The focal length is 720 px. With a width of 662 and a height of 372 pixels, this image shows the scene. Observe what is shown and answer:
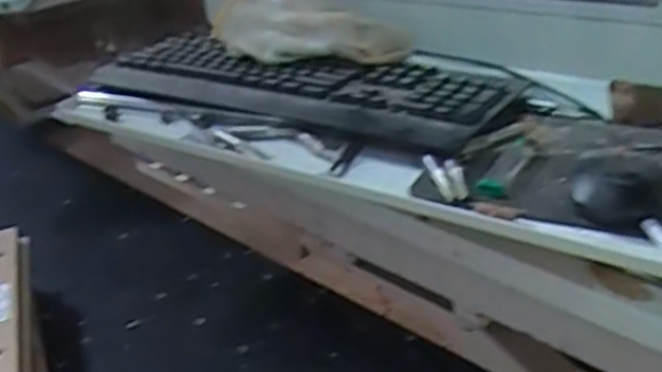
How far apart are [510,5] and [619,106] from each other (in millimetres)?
236

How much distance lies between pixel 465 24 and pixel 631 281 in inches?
11.40

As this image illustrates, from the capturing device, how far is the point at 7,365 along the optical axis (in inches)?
24.23

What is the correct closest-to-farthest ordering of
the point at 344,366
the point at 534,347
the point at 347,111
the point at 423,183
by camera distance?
the point at 423,183
the point at 347,111
the point at 344,366
the point at 534,347

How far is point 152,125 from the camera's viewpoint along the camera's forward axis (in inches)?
28.87

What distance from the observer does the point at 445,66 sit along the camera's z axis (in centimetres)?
71.9

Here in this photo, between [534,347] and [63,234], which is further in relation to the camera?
[534,347]

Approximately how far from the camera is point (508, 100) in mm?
637

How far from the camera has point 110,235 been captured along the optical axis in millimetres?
972

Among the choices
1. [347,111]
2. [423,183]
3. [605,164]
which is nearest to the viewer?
[605,164]

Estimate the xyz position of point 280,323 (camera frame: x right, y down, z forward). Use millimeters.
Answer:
(-54, 149, 781)

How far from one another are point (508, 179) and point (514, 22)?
203 millimetres

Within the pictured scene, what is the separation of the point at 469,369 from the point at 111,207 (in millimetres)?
573

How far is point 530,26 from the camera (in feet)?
2.216

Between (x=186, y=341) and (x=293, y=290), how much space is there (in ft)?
0.429

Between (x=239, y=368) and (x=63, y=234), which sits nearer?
(x=239, y=368)

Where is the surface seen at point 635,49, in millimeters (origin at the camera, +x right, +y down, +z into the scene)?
(267, -120, 631)

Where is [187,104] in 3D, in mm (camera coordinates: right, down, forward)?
(-139, -80, 708)

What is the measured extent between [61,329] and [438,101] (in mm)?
497

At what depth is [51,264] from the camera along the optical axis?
88.0 cm

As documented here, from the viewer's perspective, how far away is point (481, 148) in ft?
1.969

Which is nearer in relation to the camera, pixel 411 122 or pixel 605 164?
pixel 605 164

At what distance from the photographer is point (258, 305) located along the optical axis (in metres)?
0.812
